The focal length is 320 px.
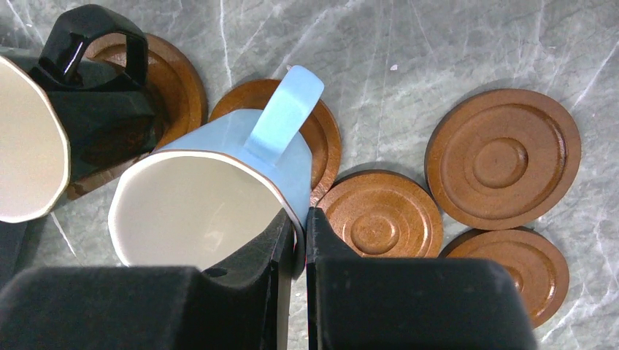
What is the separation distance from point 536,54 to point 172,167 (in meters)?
0.249

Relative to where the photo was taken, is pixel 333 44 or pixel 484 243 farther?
pixel 484 243

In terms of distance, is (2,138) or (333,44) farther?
(333,44)

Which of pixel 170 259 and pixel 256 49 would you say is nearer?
pixel 170 259

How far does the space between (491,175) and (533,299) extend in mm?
121

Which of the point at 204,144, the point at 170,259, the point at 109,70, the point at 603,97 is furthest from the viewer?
the point at 603,97

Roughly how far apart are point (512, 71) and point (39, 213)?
0.302m

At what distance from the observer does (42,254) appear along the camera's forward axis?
316 mm

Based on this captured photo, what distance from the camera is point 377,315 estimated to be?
0.100ft

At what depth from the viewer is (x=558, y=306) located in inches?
10.55

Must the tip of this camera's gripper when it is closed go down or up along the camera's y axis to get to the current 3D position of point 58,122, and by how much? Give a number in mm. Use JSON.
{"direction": "up", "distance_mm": 42}

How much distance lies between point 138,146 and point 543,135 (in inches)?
11.14

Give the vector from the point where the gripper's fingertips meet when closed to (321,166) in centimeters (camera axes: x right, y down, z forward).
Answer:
(1.1, -2.4, 10.2)

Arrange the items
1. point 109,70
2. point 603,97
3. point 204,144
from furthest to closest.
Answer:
point 603,97 → point 109,70 → point 204,144

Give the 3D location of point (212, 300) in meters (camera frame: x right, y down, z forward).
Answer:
(-0.012, 0.014, 0.036)

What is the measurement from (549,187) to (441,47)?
0.439 ft

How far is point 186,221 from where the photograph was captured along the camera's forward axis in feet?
0.540

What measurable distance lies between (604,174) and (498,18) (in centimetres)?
14.7

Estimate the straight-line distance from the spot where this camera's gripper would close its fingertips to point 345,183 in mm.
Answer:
109

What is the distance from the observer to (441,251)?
0.894ft

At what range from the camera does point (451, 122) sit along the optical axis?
0.759 feet

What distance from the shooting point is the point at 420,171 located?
255 millimetres

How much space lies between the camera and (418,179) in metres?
0.257

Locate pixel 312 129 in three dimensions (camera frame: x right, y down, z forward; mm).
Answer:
(-2, -34, 243)

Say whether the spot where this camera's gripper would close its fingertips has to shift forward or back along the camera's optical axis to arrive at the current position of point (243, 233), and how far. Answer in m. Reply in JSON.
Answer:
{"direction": "forward", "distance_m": 0.029}

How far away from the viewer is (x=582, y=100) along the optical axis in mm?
228

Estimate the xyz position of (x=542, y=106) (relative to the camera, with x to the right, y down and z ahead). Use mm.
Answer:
(160, -47, 221)
